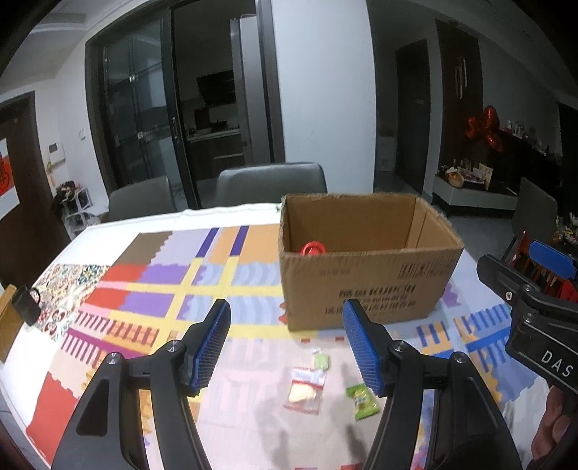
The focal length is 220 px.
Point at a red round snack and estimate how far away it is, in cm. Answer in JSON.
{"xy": [311, 248], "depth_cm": 24.6}
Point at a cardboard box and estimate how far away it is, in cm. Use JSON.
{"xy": [394, 253], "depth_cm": 21.5}
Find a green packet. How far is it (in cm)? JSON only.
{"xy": [366, 405], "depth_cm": 20.0}
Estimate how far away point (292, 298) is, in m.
0.263
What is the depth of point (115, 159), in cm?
138.8
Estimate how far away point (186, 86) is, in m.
2.606
